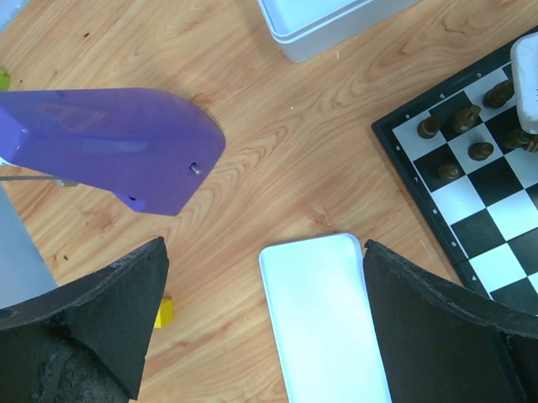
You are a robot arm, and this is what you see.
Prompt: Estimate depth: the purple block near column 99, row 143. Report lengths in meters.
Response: Estimated at 0.247 metres.

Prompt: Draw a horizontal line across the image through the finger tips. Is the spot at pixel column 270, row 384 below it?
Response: Yes.

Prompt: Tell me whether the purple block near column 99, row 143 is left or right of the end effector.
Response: Left, judging by the image.

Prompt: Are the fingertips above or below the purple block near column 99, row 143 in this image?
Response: The fingertips appear below the purple block near column 99, row 143 in the image.

